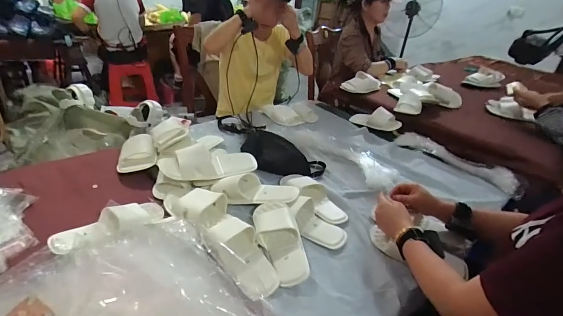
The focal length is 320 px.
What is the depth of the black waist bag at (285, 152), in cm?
103.9
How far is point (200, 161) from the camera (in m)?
0.88
